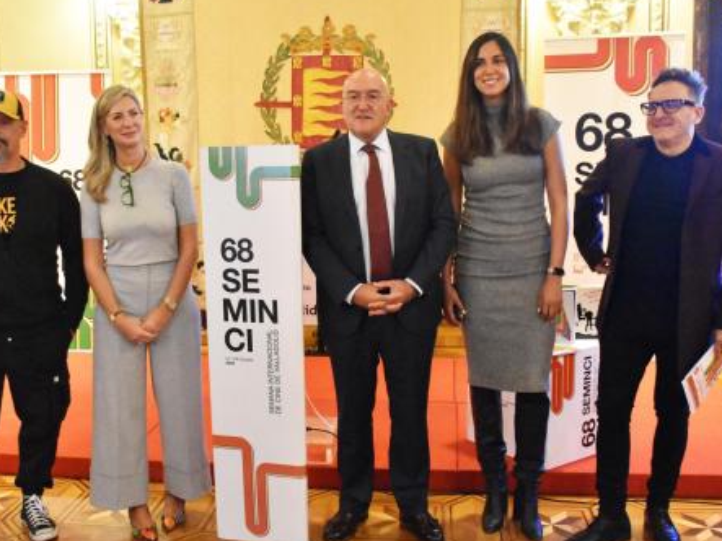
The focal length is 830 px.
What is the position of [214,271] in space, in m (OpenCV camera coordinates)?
(-0.48, 0.00, 2.71)

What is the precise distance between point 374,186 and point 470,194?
13.3 inches

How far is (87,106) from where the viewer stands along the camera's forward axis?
441 cm

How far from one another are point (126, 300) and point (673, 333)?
5.76 ft

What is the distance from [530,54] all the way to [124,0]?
2768mm

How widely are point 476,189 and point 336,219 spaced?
477 millimetres

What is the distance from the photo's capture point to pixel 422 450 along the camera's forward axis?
281cm

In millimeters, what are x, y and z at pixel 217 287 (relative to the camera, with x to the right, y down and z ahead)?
(-474, 57, 2717)

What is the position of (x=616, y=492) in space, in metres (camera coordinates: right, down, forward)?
(0.85, 0.74, 2.82)

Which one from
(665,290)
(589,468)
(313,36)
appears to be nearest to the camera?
(665,290)

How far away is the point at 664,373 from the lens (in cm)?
268

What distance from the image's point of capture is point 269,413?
2712mm

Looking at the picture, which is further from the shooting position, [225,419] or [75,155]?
[75,155]

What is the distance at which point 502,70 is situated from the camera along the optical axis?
2.65m

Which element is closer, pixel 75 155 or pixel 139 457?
pixel 139 457

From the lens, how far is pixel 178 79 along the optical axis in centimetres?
504

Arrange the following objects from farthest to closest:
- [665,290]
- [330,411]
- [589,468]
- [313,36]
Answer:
[313,36] > [330,411] > [589,468] > [665,290]

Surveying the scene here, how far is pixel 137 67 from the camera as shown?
565 cm

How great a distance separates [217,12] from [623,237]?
3.25m

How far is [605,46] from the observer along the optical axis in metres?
3.98

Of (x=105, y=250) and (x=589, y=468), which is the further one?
(x=589, y=468)

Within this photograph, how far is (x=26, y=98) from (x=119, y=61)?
4.39ft

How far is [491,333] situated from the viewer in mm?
2825
